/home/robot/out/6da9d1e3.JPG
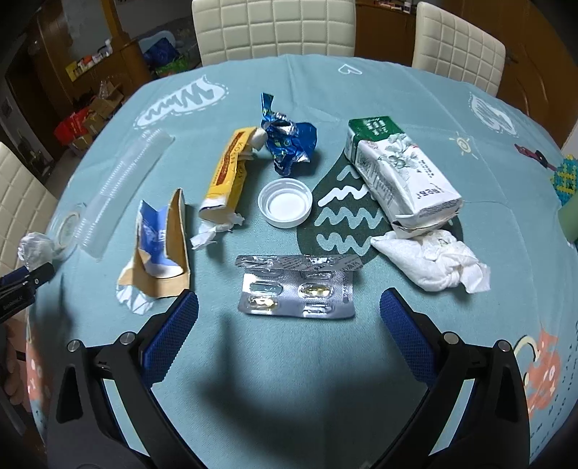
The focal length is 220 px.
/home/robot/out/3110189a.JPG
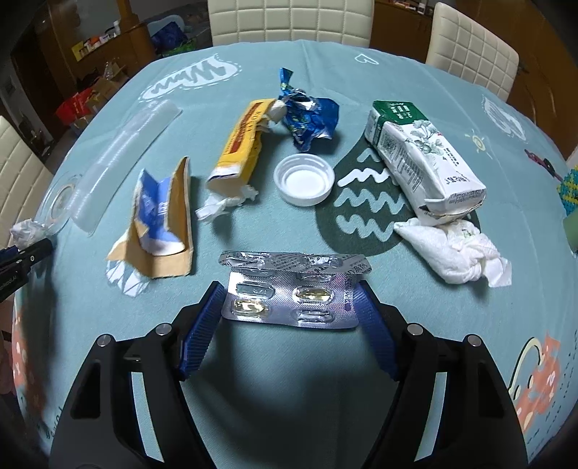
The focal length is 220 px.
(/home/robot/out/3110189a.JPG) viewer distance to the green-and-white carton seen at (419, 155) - 11.7cm
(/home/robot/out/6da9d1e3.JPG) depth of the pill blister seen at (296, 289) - 14.2cm
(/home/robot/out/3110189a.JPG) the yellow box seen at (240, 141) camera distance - 13.4cm
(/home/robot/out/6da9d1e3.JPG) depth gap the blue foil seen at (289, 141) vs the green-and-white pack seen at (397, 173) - 4.5cm
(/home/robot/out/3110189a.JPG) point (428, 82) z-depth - 26.2cm
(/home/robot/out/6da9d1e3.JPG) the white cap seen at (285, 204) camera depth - 17.2cm
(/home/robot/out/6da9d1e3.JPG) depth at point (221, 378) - 11.6cm
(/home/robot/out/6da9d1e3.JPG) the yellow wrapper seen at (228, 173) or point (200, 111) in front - The yellow wrapper seen at (228, 173)
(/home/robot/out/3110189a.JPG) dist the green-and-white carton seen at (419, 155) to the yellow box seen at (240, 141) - 11.5cm
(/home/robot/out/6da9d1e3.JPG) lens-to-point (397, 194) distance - 13.1cm
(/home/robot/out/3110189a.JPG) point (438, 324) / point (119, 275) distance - 22.3cm
